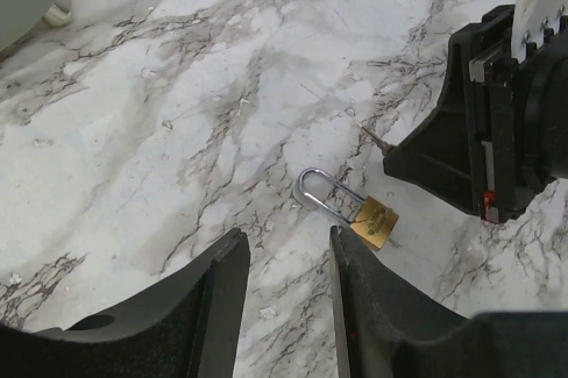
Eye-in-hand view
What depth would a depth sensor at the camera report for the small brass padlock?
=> I'd say 0.310 metres.
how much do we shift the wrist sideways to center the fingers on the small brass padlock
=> Best guess: 0.051 metres right.
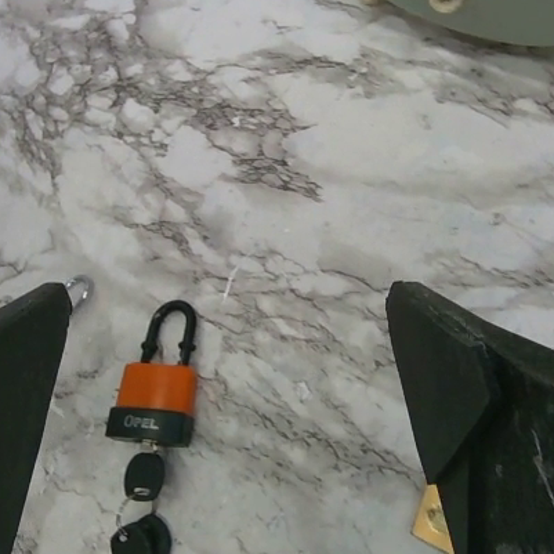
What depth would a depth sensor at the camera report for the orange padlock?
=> I'd say 0.290 metres.
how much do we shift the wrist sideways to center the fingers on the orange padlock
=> Best guess: 0.045 metres left.
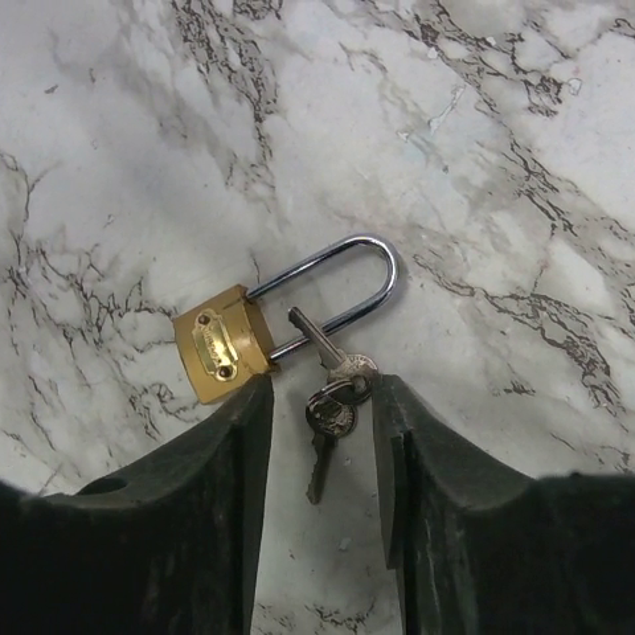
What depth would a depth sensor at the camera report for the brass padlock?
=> I'd say 0.157 metres.
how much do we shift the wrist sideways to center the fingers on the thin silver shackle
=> Best guess: 0.015 metres right.
